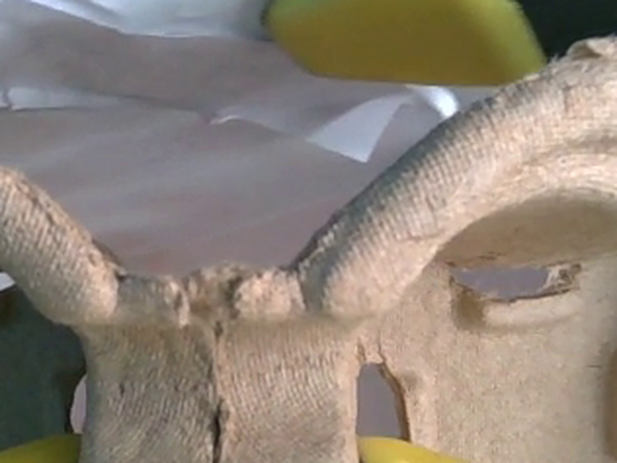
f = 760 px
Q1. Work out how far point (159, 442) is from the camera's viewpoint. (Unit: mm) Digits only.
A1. 67

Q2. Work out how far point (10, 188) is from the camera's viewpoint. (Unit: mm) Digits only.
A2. 63

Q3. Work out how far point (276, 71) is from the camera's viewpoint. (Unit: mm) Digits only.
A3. 126

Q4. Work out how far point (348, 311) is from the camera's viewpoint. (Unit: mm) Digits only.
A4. 66

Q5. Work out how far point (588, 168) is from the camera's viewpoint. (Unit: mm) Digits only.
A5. 71

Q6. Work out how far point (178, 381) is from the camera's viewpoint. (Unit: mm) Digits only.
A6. 67

